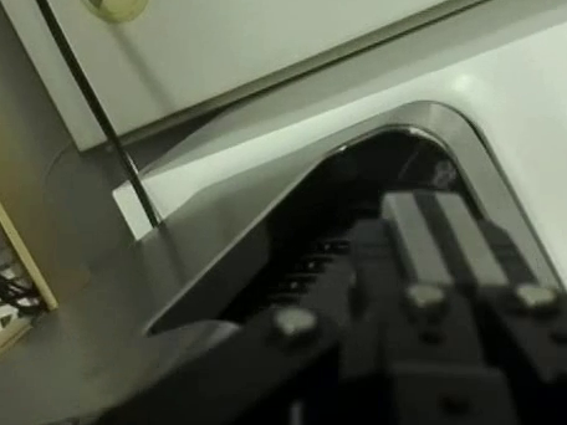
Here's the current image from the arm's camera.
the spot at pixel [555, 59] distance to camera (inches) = 18.0
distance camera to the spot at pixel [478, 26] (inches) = 21.4
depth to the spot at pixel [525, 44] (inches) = 18.2
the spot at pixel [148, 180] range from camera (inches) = 23.9
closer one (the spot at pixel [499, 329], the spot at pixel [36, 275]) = spot at pixel [499, 329]
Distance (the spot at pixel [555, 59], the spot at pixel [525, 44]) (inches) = 0.7
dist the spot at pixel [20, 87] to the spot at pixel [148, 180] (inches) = 8.3
